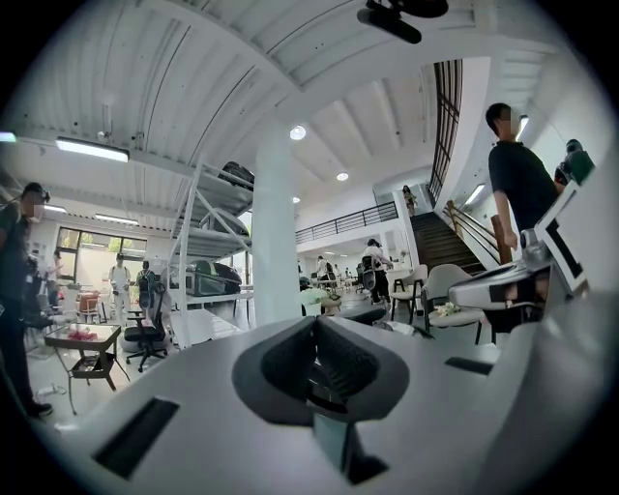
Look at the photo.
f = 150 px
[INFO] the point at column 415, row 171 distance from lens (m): 5.2
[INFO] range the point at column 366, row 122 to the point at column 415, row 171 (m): 3.0
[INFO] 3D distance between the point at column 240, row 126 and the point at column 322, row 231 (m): 6.2
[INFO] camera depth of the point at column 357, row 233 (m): 6.5
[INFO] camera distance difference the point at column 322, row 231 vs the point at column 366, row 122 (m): 3.2
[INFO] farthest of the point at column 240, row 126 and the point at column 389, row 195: point at column 389, row 195
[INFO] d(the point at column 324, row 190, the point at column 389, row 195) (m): 3.2
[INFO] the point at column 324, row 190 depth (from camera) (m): 7.4
